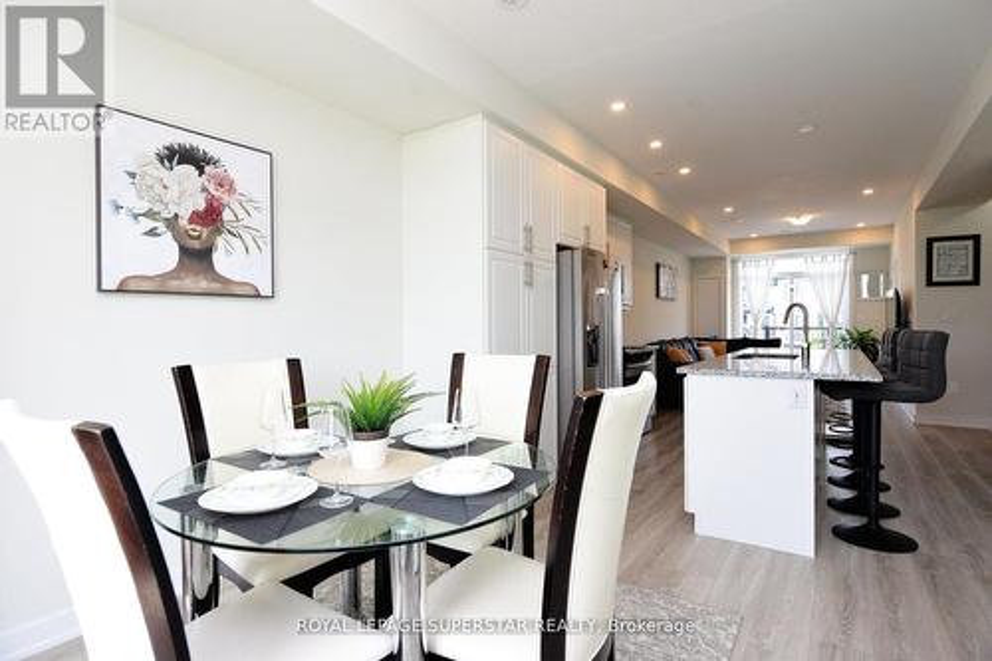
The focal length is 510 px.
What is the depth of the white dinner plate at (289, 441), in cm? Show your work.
Endpoints: (257, 446), (321, 445)
Real size ≈ 20.7 cm
Size in the image = sqrt((321 - 257)^2 + (446 - 445)^2) = 64 px
Distance = focal length * real size / size in the image = 510 * 20.7 / 64 = 165.0 cm
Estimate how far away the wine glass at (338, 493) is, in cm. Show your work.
Endpoints: (336, 406), (336, 508)
Real size ≈ 26.8 cm
Size in the image = 508 - 406 = 102 px
Distance = focal length * real size / size in the image = 510 * 26.8 / 102 = 134.0 cm
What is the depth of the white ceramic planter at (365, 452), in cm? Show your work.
Endpoints: (347, 448), (388, 448)
Real size ≈ 11.8 cm
Size in the image = 388 - 347 = 41 px
Distance = focal length * real size / size in the image = 510 * 11.8 / 41 = 146.8 cm
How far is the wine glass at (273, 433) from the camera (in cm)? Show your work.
Endpoints: (275, 389), (272, 469)
Real size ≈ 23.5 cm
Size in the image = sqrt((275 - 272)^2 + (469 - 389)^2) = 80 px
Distance = focal length * real size / size in the image = 510 * 23.5 / 80 = 149.8 cm
